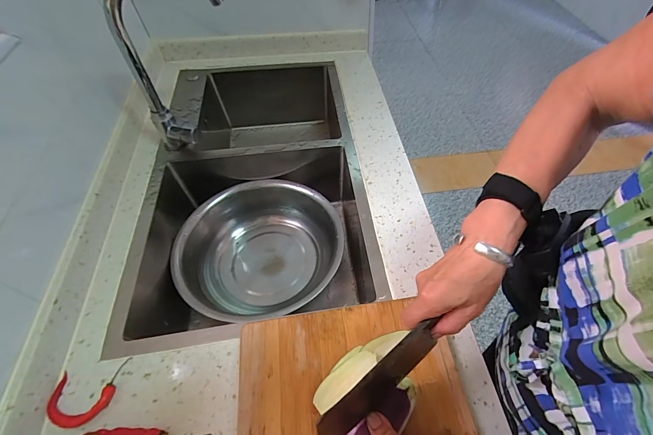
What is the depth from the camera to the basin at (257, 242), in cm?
71.1
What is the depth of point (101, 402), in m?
0.410
